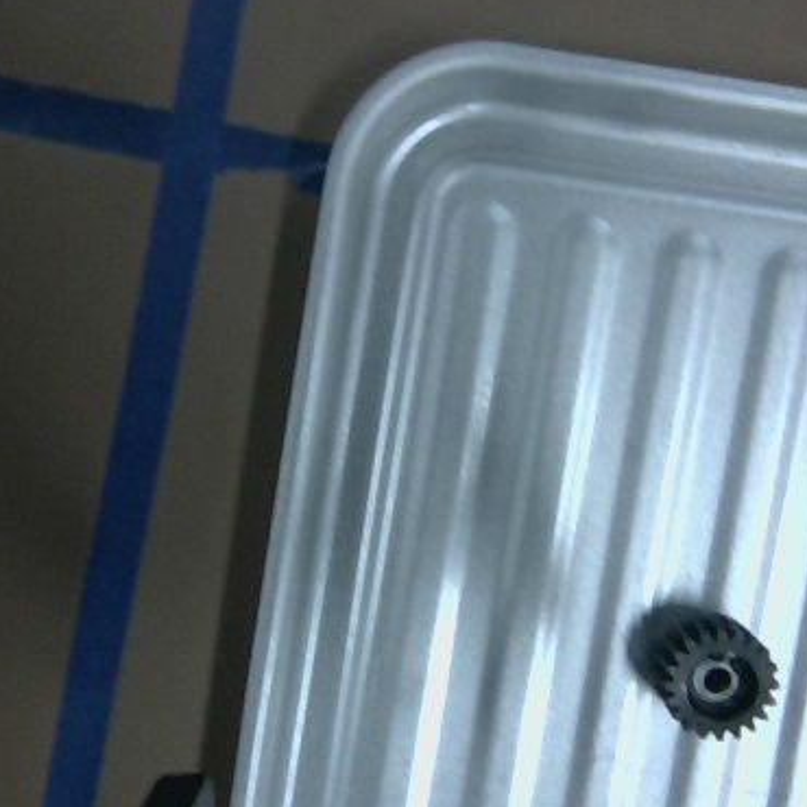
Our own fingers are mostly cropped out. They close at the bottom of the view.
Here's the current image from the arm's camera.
Q1. Operator question: is the small dark toothed bearing gear on the right of the gripper?
A1. Yes.

Q2. For a straight-on approach to the ribbed silver tray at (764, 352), what lateral and vertical repositioning does the gripper need first?
A2. Right: 5.1 centimetres, up: 6.8 centimetres.

Q3. What advance is still needed to bring the fingertips level with the ribbed silver tray?
A3. About 4.5 centimetres.

